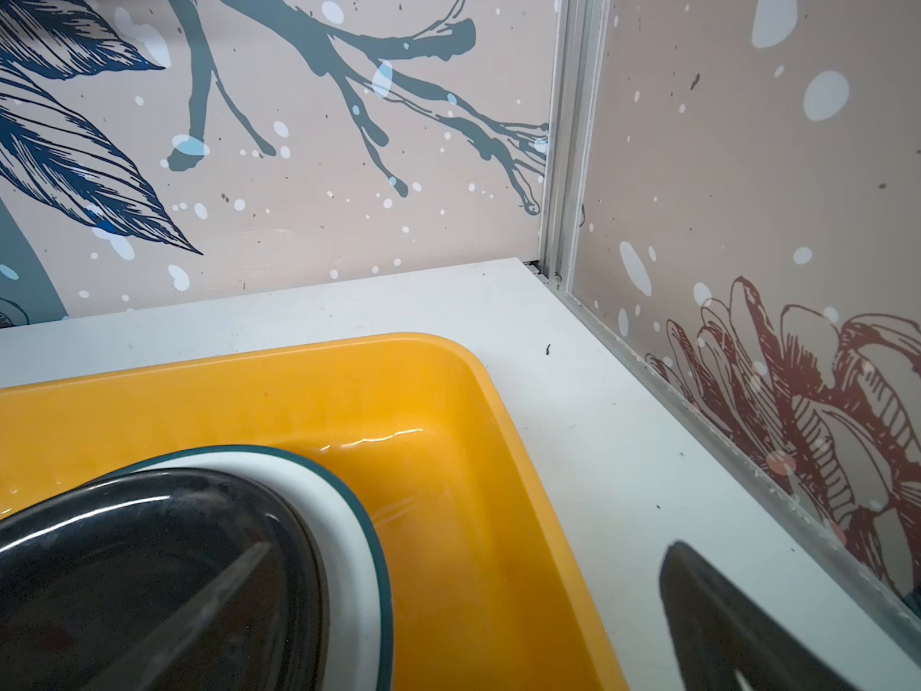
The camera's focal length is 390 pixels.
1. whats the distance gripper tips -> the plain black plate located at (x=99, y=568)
6 in
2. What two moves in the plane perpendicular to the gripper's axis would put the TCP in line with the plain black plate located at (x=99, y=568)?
left 6 in, down 2 in
